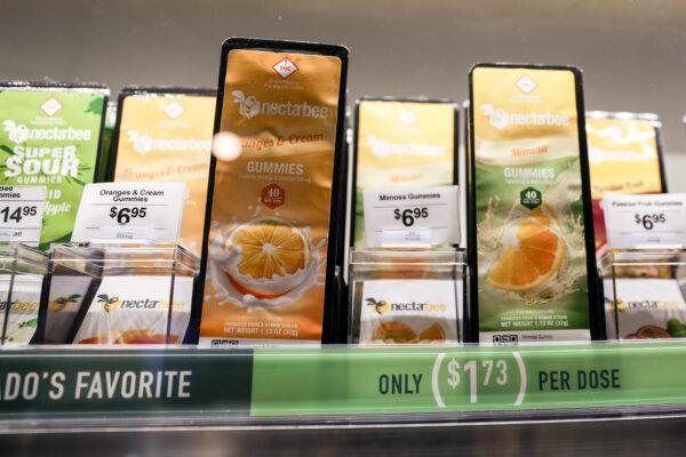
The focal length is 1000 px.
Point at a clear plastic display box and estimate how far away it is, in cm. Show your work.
Position in the image: (119, 294)
Endpoints: (48, 301), (193, 287)
Apparent size = sqrt((193 - 48)^2 + (301 - 287)^2) = 146 px
Physical size: about 8.1 cm
Depth = focal length * physical size / apparent size = 1000 * 8.1 / 146 = 55.5 cm
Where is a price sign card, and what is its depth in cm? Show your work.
Position in the image: (130, 213)
Endpoints: (77, 217), (182, 207)
Apparent size = sqrt((182 - 77)^2 + (217 - 207)^2) = 105 px
Physical size: about 5.9 cm
Depth = focal length * physical size / apparent size = 1000 * 5.9 / 105 = 56.2 cm
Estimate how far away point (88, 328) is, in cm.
55.0
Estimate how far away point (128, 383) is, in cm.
45.1
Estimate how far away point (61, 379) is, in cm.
45.0
